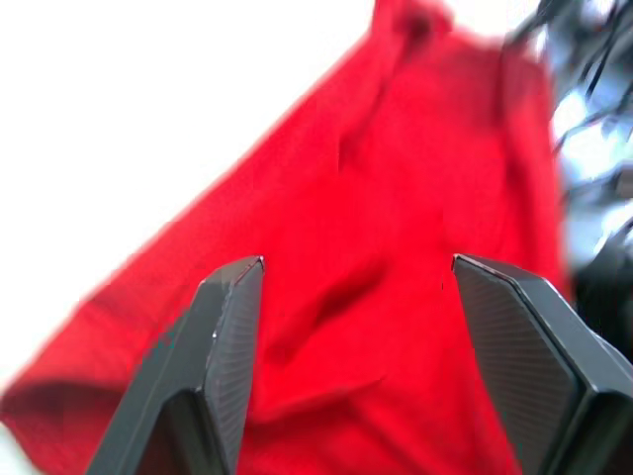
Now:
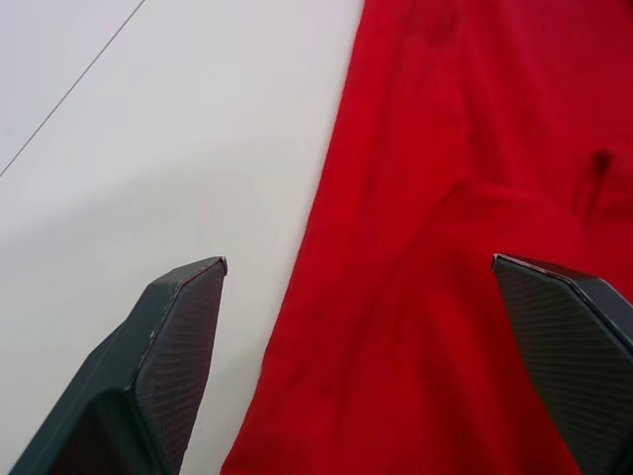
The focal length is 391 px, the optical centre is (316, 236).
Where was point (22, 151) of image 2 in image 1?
out of view
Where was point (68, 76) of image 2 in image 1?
out of view
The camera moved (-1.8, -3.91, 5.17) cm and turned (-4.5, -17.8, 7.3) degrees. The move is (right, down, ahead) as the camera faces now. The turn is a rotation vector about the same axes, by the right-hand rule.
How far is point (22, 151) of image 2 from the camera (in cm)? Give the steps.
In image 1: out of view, so can't triangulate
Depth ~ 19.6 cm
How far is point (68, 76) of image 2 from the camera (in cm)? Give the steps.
In image 1: out of view, so can't triangulate
Depth ~ 22.0 cm
